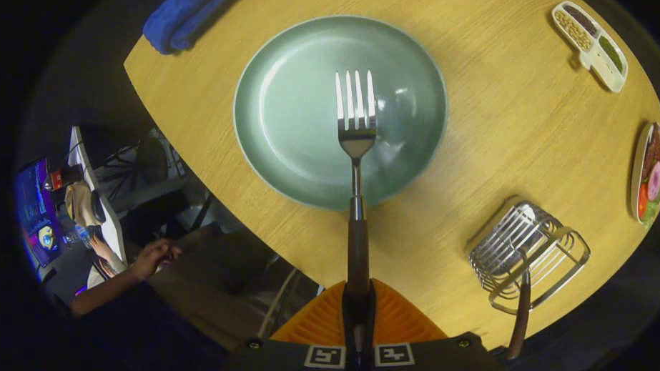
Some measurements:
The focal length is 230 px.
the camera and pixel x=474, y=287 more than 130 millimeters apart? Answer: Yes.
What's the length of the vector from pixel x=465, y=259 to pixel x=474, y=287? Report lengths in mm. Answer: 62
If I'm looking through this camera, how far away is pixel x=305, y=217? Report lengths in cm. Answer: 27.1
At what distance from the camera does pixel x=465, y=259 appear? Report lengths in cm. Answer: 24.2
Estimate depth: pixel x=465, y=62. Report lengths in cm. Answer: 18.1
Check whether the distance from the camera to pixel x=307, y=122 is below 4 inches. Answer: No.
